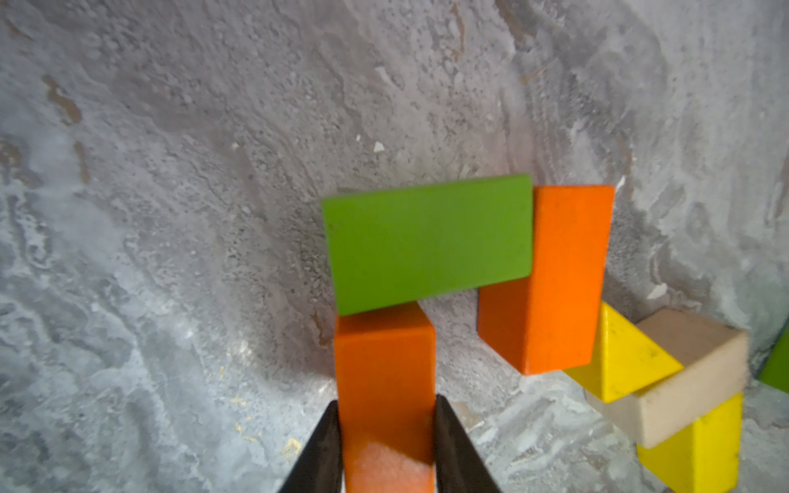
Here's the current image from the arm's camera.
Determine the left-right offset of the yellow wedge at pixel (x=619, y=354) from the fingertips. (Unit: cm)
Estimate: 8.7 cm right.
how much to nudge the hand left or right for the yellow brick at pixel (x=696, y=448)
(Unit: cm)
14.3 cm right or so.
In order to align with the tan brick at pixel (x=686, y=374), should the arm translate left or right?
Right!
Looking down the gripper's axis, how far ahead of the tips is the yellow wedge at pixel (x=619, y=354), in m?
0.013 m more.
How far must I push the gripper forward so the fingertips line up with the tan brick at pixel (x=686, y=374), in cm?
That'd be 1.7 cm.
